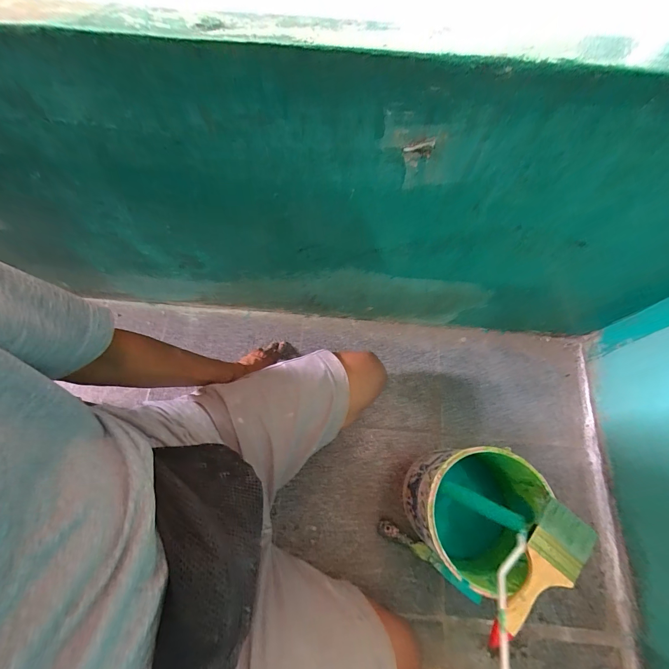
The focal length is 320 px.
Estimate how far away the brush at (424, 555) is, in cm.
57.5
